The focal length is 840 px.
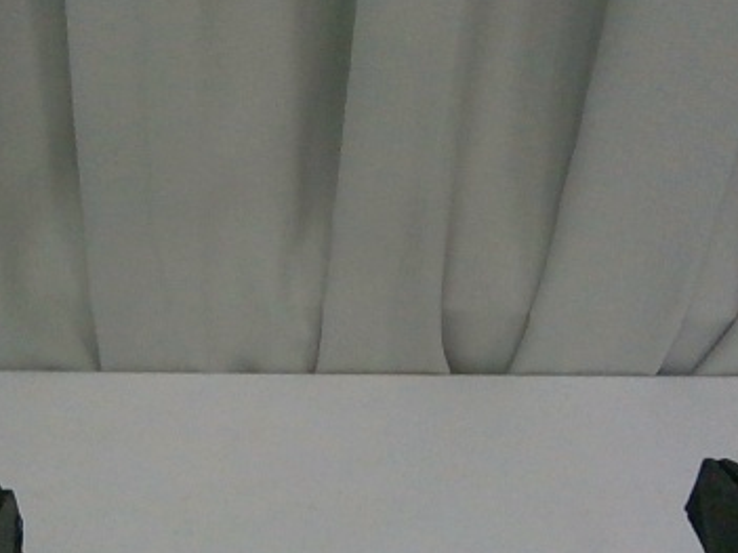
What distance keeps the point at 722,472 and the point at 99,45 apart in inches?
14.39

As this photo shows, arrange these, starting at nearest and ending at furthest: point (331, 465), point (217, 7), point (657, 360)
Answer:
1. point (217, 7)
2. point (331, 465)
3. point (657, 360)

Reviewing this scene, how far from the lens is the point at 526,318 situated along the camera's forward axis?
53.9 cm

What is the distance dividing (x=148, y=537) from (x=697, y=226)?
342 mm

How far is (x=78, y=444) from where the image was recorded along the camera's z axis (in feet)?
1.569

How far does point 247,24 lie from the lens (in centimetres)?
40.5

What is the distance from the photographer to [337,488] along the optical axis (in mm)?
467

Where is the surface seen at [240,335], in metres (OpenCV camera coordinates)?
(-0.082, 0.037, 0.524)

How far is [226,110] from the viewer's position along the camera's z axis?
1.401ft

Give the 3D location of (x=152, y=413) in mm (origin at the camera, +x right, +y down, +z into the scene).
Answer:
(-135, 86, 509)

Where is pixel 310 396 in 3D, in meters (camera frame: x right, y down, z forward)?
(-0.039, 0.077, 0.538)

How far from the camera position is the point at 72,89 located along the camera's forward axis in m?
0.405

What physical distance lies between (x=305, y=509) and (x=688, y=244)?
260 millimetres

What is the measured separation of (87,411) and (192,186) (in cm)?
16.6

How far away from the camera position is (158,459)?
0.474 meters

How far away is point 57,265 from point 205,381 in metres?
0.123

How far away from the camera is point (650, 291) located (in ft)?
1.700

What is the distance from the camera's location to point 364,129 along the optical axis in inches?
17.08

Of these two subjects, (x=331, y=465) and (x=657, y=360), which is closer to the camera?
(x=331, y=465)

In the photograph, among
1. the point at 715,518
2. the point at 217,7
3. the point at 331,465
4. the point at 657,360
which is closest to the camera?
the point at 715,518

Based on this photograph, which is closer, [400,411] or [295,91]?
[295,91]

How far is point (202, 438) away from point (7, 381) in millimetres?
144

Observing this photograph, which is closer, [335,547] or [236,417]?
[335,547]
